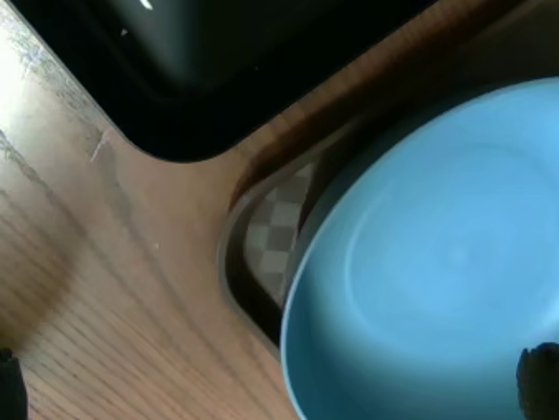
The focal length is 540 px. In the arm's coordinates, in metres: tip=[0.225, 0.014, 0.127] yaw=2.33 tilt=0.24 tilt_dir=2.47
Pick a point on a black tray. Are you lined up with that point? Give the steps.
Black tray: pixel (182, 108)
Spot straight below the gripper: (199, 167)
Error right in the picture ≈ -0.002 m
Error up in the picture ≈ 0.011 m
Picture right, in the arm's axes = (cos(yaw), sin(yaw)) = (cos(2.33), sin(2.33)) = (-0.688, 0.725)
Picture up, in the arm's axes = (-sin(yaw), cos(yaw)) = (-0.725, -0.688)
Move = error right × picture right + error up × picture up = -0.002 × (-0.688, 0.725) + 0.011 × (-0.725, -0.688) = (-0.007, -0.009) m
New position = tip + move = (0.225, 0.014) + (-0.007, -0.009) = (0.218, 0.005) m
Distance to move = √((-0.007)² + (-0.009)²) = 0.011 m
Lined up (within 0.02 m)? 0.011 < 0.02, so yes
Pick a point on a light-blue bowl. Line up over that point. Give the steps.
Light-blue bowl: pixel (516, 235)
Spot straight below the gripper: (199, 167)
Error right in the picture ≈ 0.161 m
Error up in the picture ≈ -0.063 m
Picture right, in the arm's axes = (cos(yaw), sin(yaw)) = (cos(2.33), sin(2.33)) = (-0.688, 0.725)
Picture up, in the arm's axes = (-sin(yaw), cos(yaw)) = (-0.725, -0.688)
Move = error right × picture right + error up × picture up = 0.161 × (-0.688, 0.725) + (-0.063) × (-0.725, -0.688) = (-0.065, 0.160) m
New position = tip + move = (0.225, 0.014) + (-0.065, 0.160) = (0.160, 0.174) m
Distance to move = √((-0.065)² + 0.160²) = 0.173 m
Lined up before the move (within 0.02 m)? 0.173 ≥ 0.02, so no
